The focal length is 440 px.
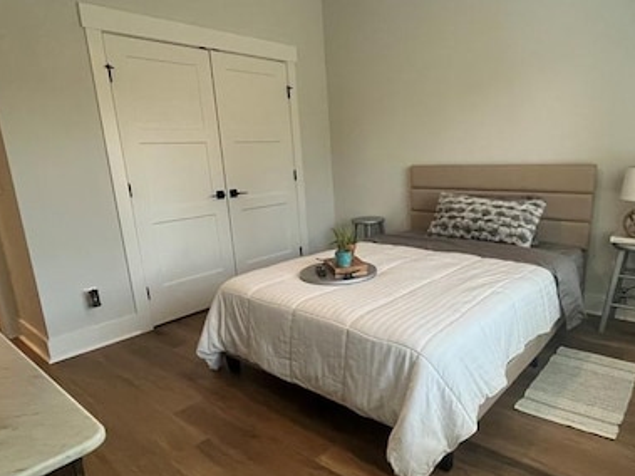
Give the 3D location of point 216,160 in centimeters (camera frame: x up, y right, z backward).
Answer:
(63, -79, -385)

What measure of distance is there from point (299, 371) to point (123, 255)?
1919 millimetres

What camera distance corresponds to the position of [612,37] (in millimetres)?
2678

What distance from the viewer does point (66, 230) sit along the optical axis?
3.19m

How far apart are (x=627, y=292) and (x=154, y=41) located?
3.82 meters

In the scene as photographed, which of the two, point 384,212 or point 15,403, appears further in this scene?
point 384,212

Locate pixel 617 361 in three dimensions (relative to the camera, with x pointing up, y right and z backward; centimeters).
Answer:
(-74, 179, -233)

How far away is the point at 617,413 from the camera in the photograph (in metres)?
1.90

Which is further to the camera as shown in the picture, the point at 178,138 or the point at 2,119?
the point at 178,138

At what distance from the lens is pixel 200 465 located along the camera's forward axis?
198cm

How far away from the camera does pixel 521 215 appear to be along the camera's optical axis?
2931mm

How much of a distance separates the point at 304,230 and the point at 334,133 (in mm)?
1059

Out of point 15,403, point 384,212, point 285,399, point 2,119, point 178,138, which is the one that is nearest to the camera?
point 15,403

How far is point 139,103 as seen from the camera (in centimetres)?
342

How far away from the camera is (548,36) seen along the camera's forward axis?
9.69 feet

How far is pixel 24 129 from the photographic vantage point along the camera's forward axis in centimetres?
300

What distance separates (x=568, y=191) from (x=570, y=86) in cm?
74

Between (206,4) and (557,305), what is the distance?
11.1ft

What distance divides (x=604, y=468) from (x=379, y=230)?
2.99m

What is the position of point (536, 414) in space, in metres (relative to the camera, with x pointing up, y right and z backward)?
(-0.87, 1.09, -1.98)

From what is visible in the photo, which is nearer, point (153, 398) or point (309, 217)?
point (153, 398)

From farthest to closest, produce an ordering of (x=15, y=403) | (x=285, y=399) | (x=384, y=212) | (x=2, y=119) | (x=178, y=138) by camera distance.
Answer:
(x=384, y=212)
(x=178, y=138)
(x=2, y=119)
(x=285, y=399)
(x=15, y=403)

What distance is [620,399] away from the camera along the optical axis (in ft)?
6.54
